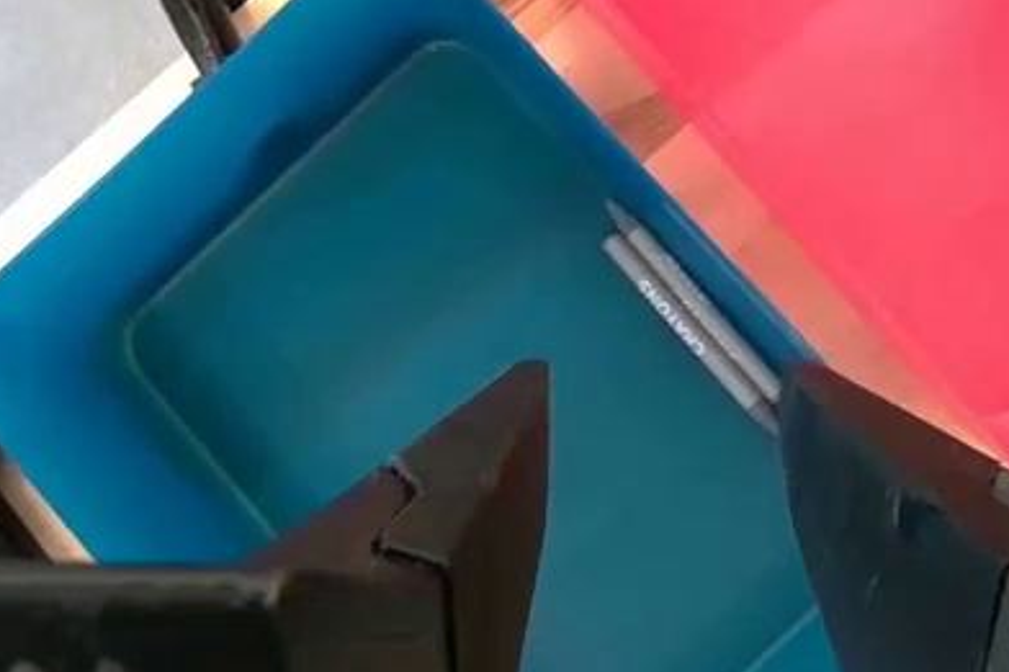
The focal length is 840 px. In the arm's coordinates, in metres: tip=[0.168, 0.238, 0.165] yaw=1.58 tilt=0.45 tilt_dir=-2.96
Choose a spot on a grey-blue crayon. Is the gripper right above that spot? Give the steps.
Grey-blue crayon: pixel (657, 292)
Spot straight below the gripper: (677, 360)
Gap right in the picture: about -0.006 m
Gap up in the picture: about 0.024 m
Picture right, in the arm's axes = (cos(yaw), sin(yaw)) = (cos(1.58), sin(1.58)) = (-0.009, 1.000)
Picture up, in the arm's axes = (-sin(yaw), cos(yaw)) = (-1.000, -0.009)
Move = gap right * picture right + gap up * picture up = -0.006 * (-0.009, 1.000) + 0.024 * (-1.000, -0.009) = (-0.024, -0.006) m
Target = tip + move = (0.168, 0.238) + (-0.024, -0.006) = (0.144, 0.232) m
Length of the move = sqrt((-0.024)^2 + (-0.006)^2) = 0.025 m
Lined up (within 0.02 m)? 0.025 >= 0.02, so no
